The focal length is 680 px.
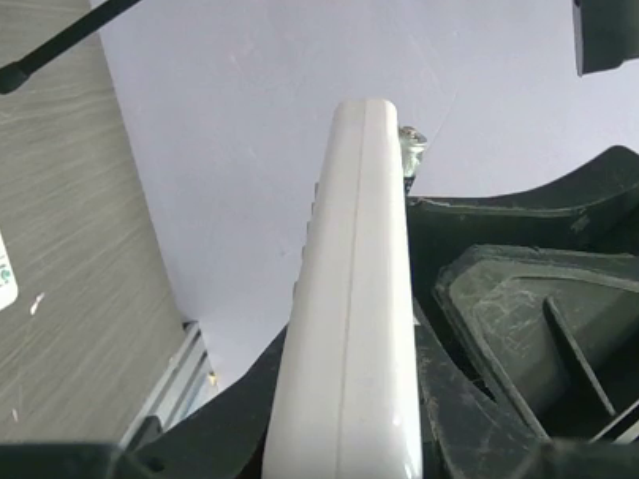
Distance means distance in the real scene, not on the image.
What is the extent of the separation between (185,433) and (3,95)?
53.0 centimetres

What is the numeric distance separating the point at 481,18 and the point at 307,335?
734 mm

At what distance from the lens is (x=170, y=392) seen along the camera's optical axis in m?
0.75

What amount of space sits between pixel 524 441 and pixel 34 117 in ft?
1.90

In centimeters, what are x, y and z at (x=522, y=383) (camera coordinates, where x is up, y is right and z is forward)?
(-4.0, 5.6, 18.5)

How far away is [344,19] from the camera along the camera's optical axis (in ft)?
2.48

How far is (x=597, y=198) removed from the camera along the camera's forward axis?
0.23 m

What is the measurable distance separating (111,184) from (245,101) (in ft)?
0.58

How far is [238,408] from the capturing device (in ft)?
0.31

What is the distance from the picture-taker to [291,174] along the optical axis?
807 millimetres

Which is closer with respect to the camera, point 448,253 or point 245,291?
point 448,253

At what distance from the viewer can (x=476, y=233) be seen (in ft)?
0.66

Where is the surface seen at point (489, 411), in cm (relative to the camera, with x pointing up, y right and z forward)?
(-2.4, 2.3, 9.1)

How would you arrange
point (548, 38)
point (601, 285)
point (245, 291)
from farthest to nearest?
1. point (245, 291)
2. point (548, 38)
3. point (601, 285)

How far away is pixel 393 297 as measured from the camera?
0.09m

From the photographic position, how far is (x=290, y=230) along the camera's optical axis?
82.7 centimetres

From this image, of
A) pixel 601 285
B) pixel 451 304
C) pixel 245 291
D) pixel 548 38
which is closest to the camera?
pixel 451 304

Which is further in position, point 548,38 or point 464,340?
point 548,38

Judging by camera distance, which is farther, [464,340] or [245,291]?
[245,291]

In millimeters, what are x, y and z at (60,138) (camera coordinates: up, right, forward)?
(90, -229, 624)

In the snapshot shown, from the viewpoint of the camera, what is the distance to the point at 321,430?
7.1cm

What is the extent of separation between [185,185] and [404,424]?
0.76 meters

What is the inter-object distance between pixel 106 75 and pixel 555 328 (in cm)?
68.0
